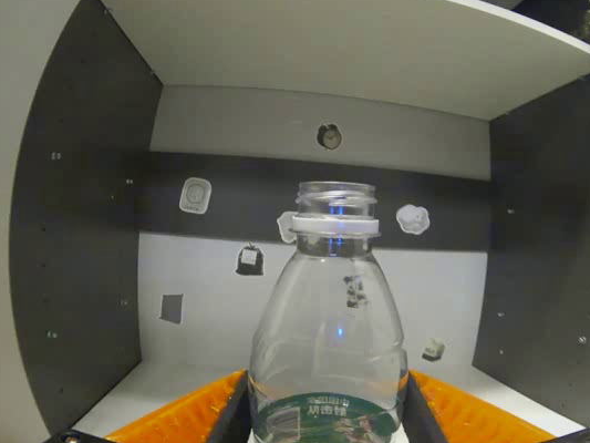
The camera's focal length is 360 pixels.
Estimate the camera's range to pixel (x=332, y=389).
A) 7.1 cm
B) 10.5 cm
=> B
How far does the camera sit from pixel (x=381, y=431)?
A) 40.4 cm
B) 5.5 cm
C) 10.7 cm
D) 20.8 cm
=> C
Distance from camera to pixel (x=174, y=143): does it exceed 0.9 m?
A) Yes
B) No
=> B
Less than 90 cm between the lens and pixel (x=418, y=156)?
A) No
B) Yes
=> B
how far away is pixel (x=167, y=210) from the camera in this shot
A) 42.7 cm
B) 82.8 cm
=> A
